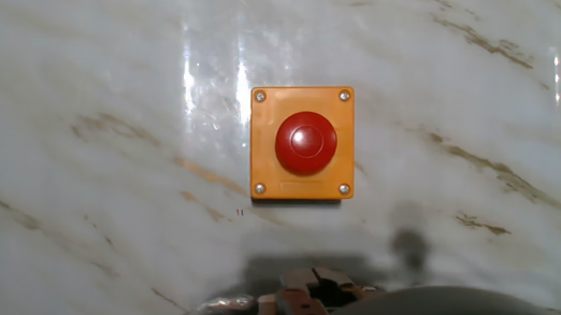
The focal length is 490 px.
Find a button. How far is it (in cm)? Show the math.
Position in the image: (306, 135)
Endpoints: (305, 112), (305, 174)
Apparent span = 174 - 112 = 62 px
Real span ≈ 4.1 cm
Depth = focal length * real span / apparent span = 490 * 4.1 / 62 = 32.4 cm
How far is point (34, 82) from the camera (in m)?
0.412
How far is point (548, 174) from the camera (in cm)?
39.7
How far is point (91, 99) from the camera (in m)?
0.411
